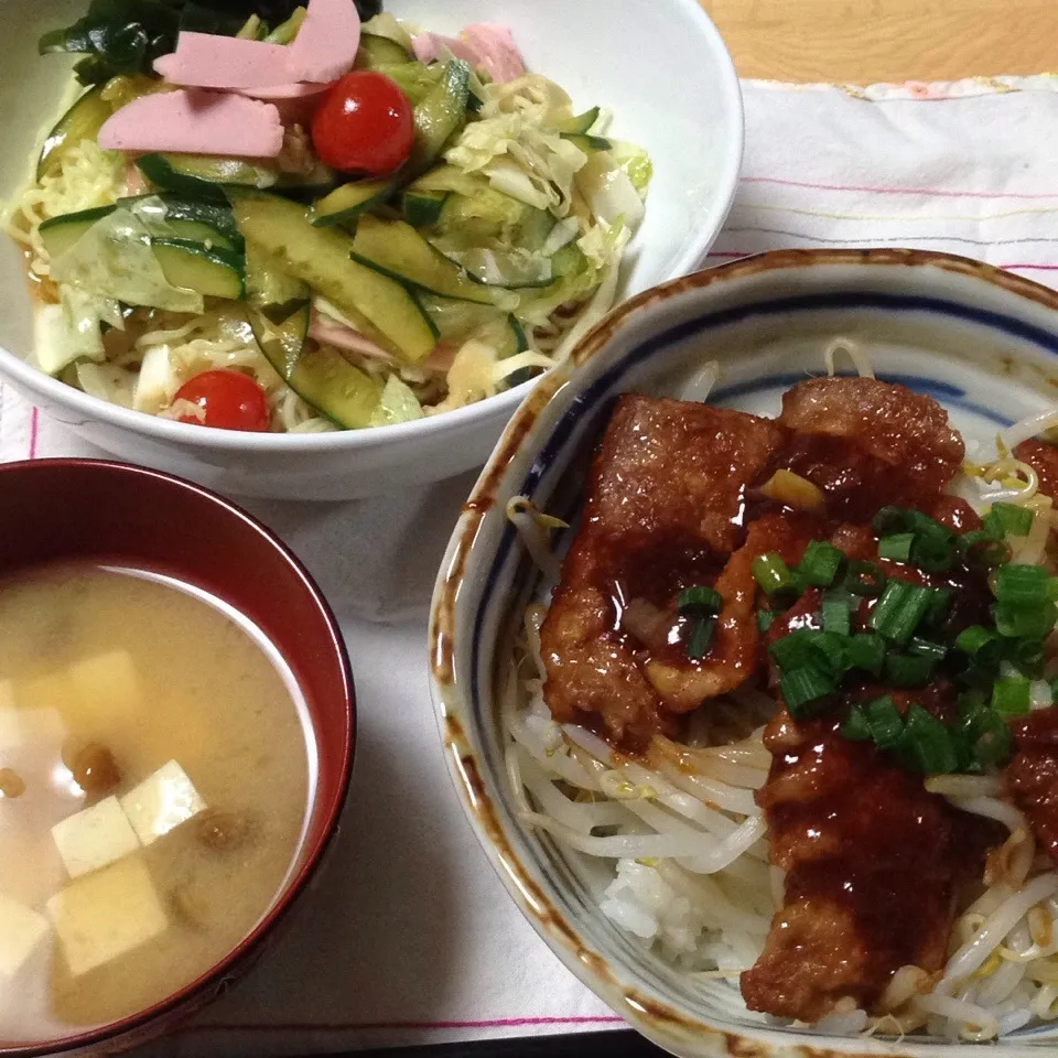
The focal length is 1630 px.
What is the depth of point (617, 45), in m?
0.421
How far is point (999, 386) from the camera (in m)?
0.343
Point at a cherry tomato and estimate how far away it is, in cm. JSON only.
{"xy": [364, 125], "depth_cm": 37.8}
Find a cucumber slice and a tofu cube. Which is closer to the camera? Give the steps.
Cucumber slice: pixel (334, 270), depth ≈ 37.8 cm
Tofu cube: pixel (106, 915), depth ≈ 33.0 cm
Compare the depths: 33.0 < 37.8
Closer: tofu cube
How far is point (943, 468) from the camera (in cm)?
32.7
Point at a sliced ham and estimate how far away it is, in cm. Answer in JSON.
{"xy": [194, 126], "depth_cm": 38.3}
